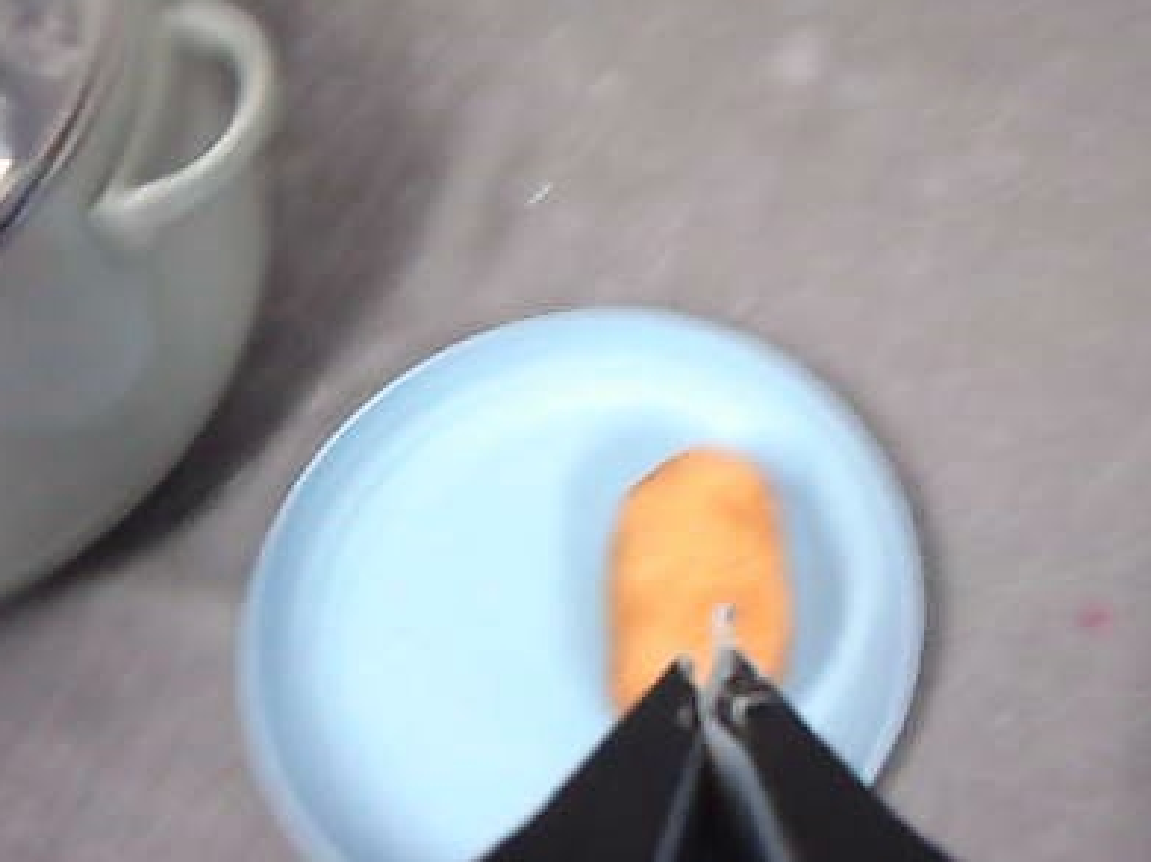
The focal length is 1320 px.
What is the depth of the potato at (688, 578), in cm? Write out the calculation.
True size ~ 4.9 cm
Edge pixels: (612, 582), (788, 575)
Size in the image = sqrt((788 - 612)**2 + (582 - 575)**2) = 176 px
Depth = focal length * true size / size in the image = 1320 * 4.9 / 176 = 36.8 cm
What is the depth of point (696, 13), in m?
0.537
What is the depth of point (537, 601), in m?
0.417
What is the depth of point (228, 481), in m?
0.446
